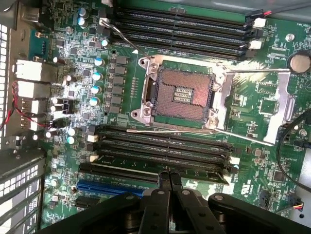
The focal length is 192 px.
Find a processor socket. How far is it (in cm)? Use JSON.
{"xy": [181, 95], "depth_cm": 20.4}
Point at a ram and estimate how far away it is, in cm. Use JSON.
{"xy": [136, 163], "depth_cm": 19.9}
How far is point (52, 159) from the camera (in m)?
0.218
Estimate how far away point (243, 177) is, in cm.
21.2
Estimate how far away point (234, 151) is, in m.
0.191
